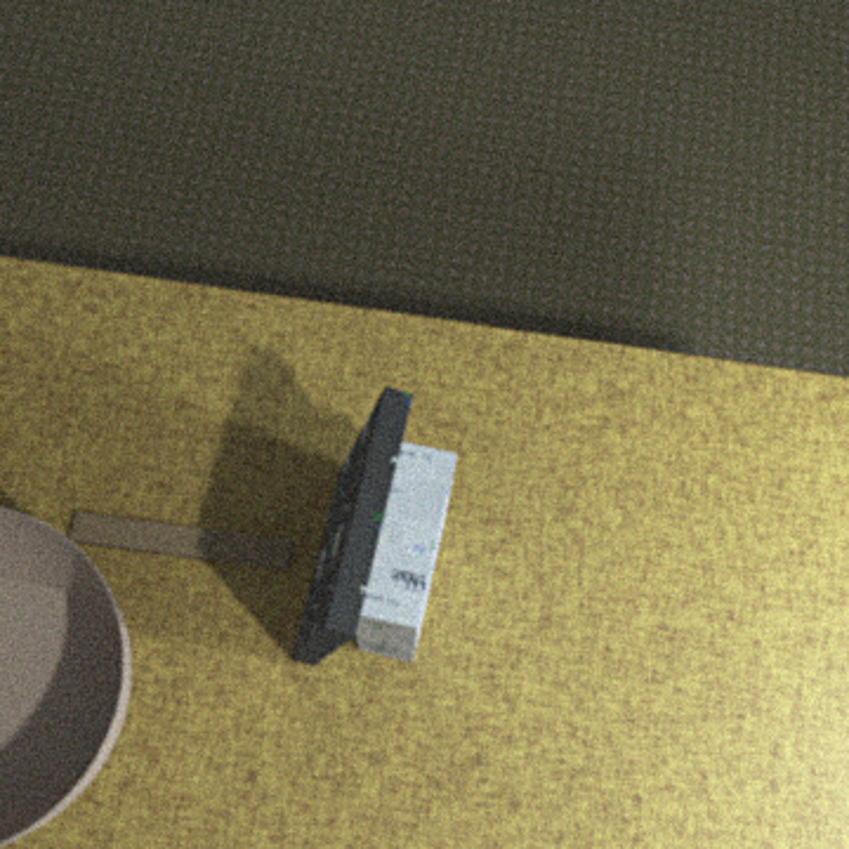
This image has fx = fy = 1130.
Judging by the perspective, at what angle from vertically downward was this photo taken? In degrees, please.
20
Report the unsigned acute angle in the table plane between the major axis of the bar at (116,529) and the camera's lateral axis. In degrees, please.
7
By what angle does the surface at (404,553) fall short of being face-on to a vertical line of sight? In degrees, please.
0
